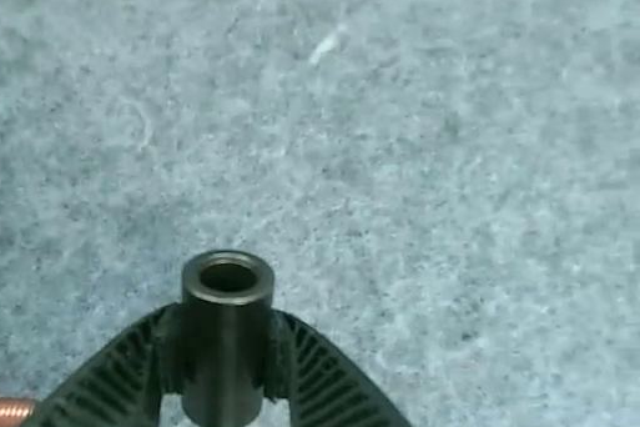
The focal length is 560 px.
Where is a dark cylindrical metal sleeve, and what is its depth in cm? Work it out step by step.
Position in the image: (228, 285)
Edges: (181, 337), (267, 343)
Size in pixels = √((267 - 181)² + (343 - 337)²) = 86 px
True size ≈ 1.8 cm
Distance = focal length · true size / size in pixels = 560 · 1.8 / 86 = 11.7 cm
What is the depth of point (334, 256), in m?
0.153
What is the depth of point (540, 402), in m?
0.146
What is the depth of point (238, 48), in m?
0.157
